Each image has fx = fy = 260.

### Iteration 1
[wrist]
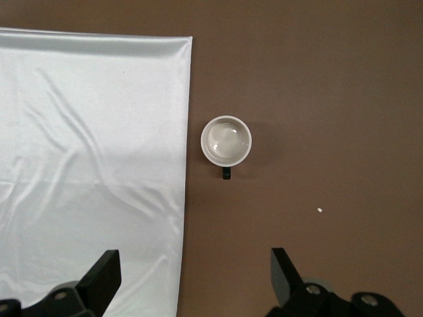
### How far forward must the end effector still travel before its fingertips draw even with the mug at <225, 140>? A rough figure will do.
404 millimeters


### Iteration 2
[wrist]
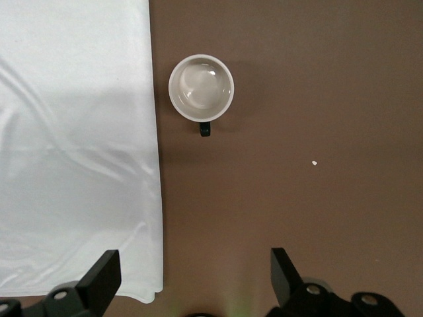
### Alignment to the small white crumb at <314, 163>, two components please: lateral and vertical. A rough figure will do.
right 212 millimeters and up 13 millimeters


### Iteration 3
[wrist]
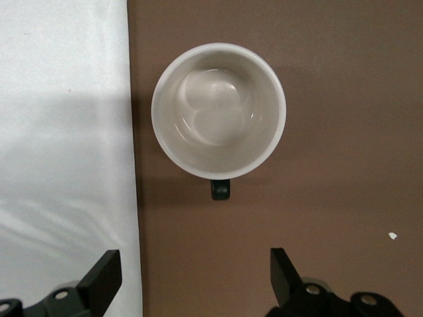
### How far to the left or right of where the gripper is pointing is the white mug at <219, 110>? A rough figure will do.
right 18 millimeters

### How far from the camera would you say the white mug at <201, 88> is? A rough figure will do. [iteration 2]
448 millimeters

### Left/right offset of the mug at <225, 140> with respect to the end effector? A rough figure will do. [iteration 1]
right 42 millimeters

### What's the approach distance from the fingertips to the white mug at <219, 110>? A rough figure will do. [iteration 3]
110 millimeters

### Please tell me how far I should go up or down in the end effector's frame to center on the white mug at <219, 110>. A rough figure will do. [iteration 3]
up 98 millimeters

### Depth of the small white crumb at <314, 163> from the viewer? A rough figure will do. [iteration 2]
497 millimeters

